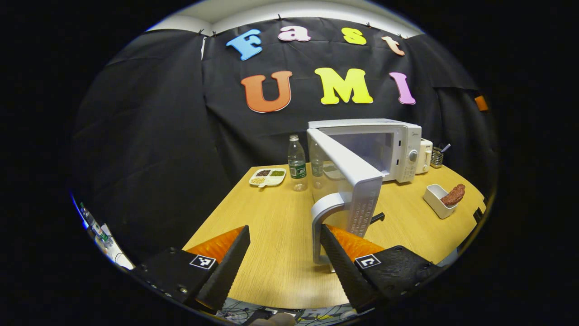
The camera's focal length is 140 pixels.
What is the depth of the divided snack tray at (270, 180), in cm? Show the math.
True size: about 15.3 cm
Edge pixels: (250, 177), (284, 177)
Size in pixels = 284 - 250 = 34 px
Distance = focal length * true size / size in pixels = 140 * 15.3 / 34 = 63.0 cm
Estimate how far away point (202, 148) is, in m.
0.702
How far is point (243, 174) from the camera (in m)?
0.862
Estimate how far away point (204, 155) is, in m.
0.714
